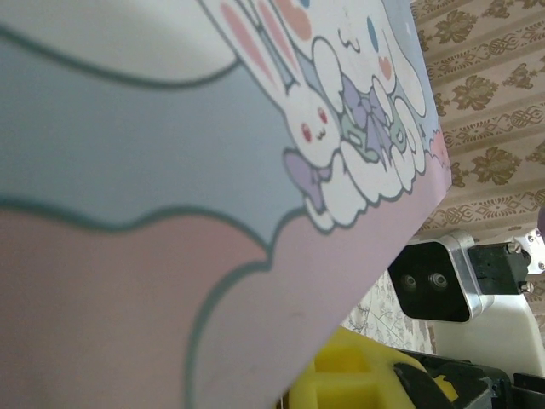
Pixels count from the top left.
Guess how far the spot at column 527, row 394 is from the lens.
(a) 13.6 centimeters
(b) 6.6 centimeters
a
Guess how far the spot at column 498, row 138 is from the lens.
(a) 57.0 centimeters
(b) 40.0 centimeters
a
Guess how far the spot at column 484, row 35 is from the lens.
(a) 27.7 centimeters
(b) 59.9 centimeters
b
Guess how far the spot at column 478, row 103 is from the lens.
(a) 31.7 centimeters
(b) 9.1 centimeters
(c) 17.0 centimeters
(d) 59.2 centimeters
d
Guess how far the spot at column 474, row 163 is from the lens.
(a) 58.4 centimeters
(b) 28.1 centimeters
a
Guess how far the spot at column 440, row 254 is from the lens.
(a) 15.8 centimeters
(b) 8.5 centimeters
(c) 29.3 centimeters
a
